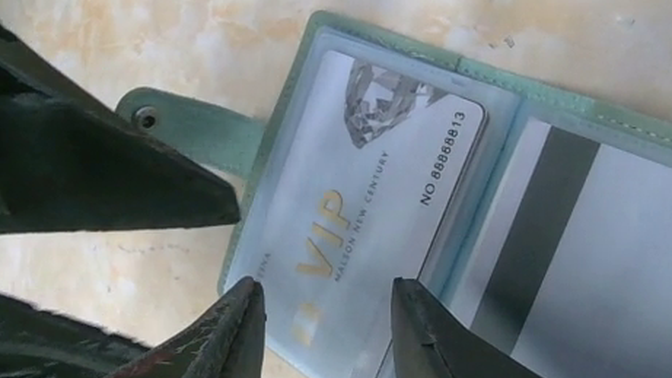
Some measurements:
Does the wallet have to move left or right to be centred horizontally in the picture?
Options: left | right

left

Which horizontal direction does the wallet take toward the thin credit card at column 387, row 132 in this image, right or left?
Options: left | right

left

Is advancing the gripper 60mm too little to take its fingertips up to the thin credit card?
Options: No | Yes

No

To land on the thin credit card, should the wallet move up or down on screen?
Options: down | up

up

